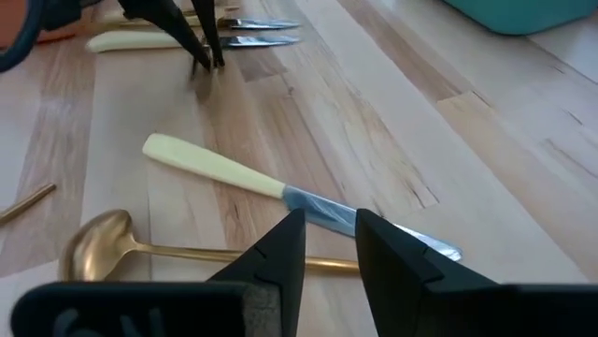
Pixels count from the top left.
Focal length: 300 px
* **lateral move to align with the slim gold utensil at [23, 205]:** 201 millimeters to the left
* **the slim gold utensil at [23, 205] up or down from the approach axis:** down
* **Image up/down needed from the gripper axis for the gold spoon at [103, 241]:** down
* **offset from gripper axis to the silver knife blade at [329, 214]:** 4 millimeters to the right, 36 millimeters down
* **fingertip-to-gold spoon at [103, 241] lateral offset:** 124 millimeters to the left
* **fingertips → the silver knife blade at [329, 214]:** 78 millimeters
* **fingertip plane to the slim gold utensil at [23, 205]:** 85 millimeters
